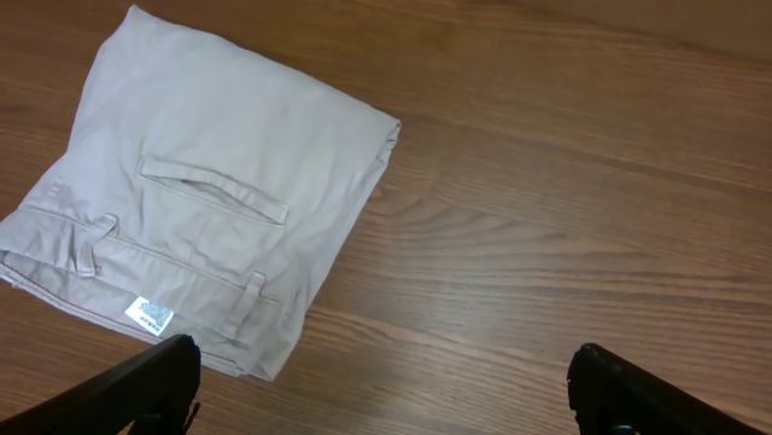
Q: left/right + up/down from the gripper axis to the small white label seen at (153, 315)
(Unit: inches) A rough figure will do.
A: 8 left; 6 down
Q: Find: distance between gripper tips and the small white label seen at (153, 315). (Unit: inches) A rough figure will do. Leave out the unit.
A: 12
